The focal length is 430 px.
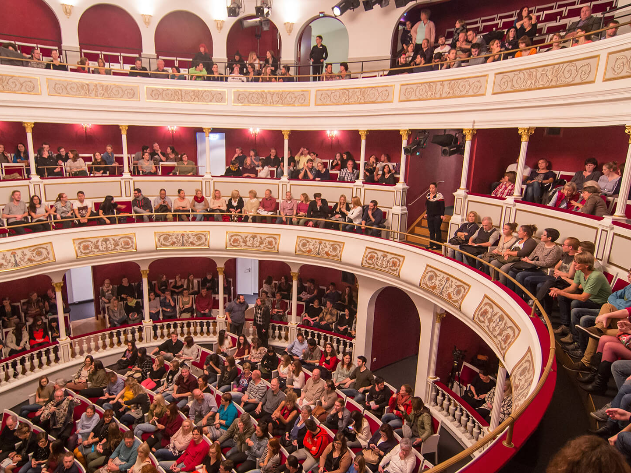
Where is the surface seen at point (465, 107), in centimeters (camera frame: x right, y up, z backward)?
(336, 290, -1001)

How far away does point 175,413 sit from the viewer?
7.65m

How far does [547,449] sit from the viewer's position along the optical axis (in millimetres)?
3398

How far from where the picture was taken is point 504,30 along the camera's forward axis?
11642mm

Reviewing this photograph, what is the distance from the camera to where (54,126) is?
41.8 ft

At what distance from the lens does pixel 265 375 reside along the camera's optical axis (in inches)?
385

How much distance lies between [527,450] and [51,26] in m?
15.6

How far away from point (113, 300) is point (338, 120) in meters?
8.07

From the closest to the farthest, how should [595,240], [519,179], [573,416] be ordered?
[573,416] < [595,240] < [519,179]

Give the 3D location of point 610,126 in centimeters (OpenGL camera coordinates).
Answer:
(620, 232, -957)

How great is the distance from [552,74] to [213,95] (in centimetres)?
885

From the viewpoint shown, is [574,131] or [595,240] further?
[574,131]

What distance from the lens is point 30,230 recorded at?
9729mm

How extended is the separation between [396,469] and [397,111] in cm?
845

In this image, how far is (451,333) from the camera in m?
10.8

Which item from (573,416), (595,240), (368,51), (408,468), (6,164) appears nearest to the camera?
(573,416)

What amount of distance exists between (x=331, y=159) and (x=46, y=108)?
8.47 meters

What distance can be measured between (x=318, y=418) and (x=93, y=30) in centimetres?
1334

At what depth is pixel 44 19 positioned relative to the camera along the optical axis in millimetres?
12574

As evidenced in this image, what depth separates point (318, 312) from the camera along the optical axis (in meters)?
12.4

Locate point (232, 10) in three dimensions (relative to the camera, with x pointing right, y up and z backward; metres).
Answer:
(-2.57, 7.00, -13.30)

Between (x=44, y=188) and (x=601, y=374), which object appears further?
(x=44, y=188)

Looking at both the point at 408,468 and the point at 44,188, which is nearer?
the point at 408,468
